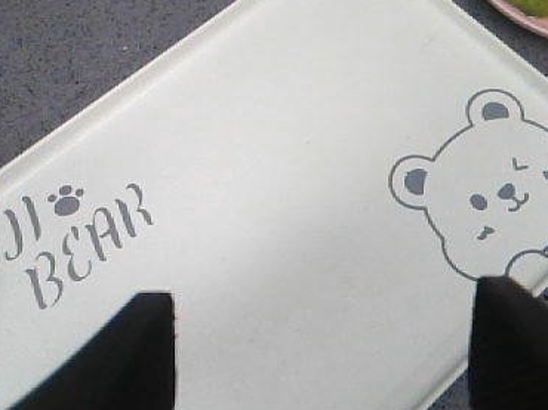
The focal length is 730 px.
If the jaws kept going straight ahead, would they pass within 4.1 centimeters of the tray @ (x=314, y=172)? nope
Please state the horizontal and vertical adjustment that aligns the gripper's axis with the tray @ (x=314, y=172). 0.5 centimeters to the right and 10.1 centimeters down
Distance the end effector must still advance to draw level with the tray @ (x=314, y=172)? 30.0 centimeters
